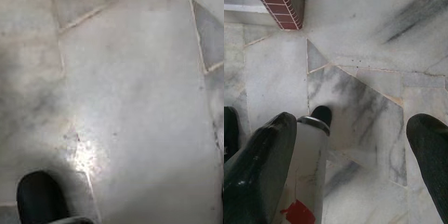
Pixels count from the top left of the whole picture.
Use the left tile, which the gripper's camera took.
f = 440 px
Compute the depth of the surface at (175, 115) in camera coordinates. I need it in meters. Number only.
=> 0.674
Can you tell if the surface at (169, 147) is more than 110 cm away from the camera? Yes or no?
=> no
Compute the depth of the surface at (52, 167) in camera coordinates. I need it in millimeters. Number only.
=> 644
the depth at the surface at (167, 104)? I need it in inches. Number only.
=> 26.5
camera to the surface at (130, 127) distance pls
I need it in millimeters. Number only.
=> 663
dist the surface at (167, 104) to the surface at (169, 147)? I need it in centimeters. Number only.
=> 6.5
